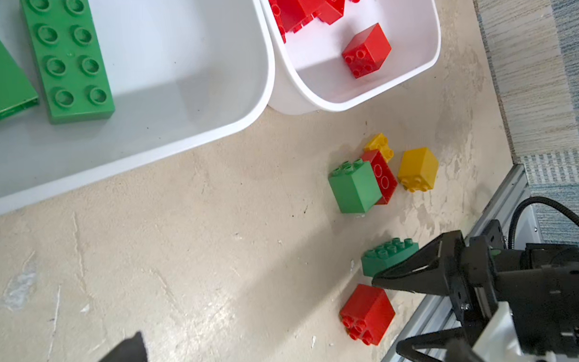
the surface at <405, 167> vs the long green brick at <386, 255> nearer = The long green brick at <386, 255>
camera-to-loose red brick at <368, 313> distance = 30 cm
the green square brick at <354, 188> distance from lens = 31 cm
distance from camera to the surface at <223, 130> = 18 cm
the surface at <288, 301> z distance from camera = 28 cm
the surface at <77, 4> vs the surface at <167, 254> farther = The surface at <167, 254>
the surface at <387, 353> z distance from camera = 36 cm
